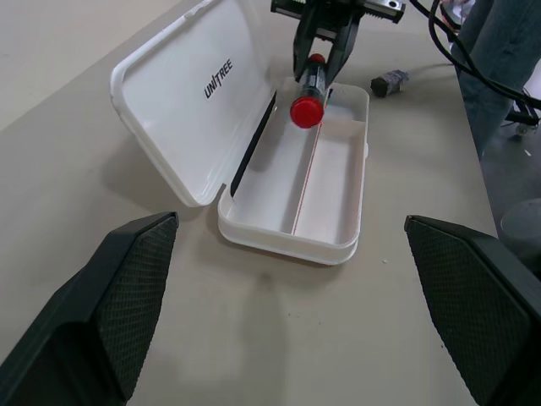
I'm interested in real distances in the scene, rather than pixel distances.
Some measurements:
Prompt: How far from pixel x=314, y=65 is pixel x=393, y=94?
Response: 13.6 centimetres

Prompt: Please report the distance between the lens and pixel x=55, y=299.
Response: 6.1 centimetres

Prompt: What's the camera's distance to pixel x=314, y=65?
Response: 26.4 centimetres

